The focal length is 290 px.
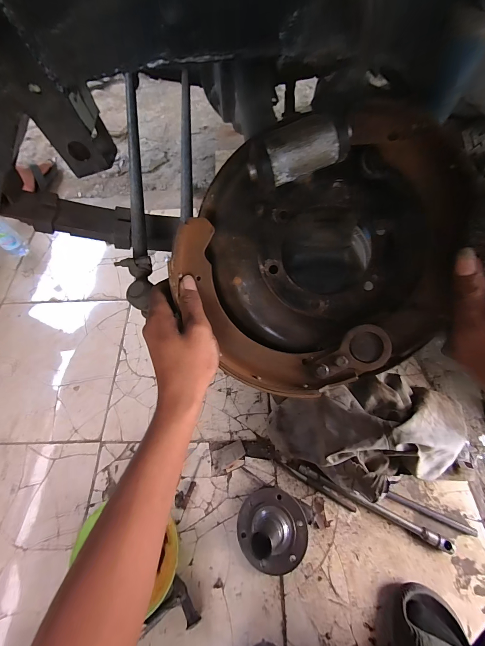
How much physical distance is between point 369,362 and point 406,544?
1.628 ft

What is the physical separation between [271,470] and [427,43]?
2.319ft

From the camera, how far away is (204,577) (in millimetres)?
537

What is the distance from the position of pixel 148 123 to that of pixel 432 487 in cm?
164.3

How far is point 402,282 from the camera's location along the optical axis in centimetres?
27.8

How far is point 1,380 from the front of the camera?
2.495 feet

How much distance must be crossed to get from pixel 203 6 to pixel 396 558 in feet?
2.751

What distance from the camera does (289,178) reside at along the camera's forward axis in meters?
0.270

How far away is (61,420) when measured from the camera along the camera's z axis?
0.713 m

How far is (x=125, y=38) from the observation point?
28.1 centimetres

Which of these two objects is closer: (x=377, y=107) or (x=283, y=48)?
(x=377, y=107)

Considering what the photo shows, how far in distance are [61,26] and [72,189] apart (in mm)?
1005

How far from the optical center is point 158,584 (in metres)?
0.523

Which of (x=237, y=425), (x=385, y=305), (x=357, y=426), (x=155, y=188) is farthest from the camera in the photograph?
(x=155, y=188)

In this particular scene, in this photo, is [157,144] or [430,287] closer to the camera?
[430,287]

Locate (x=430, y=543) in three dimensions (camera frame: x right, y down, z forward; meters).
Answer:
(0.344, 0.404, 0.525)

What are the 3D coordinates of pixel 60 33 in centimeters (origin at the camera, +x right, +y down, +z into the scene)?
(-17.1, -27.3, 27.0)

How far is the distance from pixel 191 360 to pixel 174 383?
1.01 inches

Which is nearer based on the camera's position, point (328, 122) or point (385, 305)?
point (328, 122)

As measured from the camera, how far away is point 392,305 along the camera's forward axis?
0.277 metres

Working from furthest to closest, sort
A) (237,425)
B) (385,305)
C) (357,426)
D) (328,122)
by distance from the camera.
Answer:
(237,425)
(357,426)
(385,305)
(328,122)

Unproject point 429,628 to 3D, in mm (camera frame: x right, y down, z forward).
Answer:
(292, 477, 447)

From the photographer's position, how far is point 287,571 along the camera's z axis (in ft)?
1.705
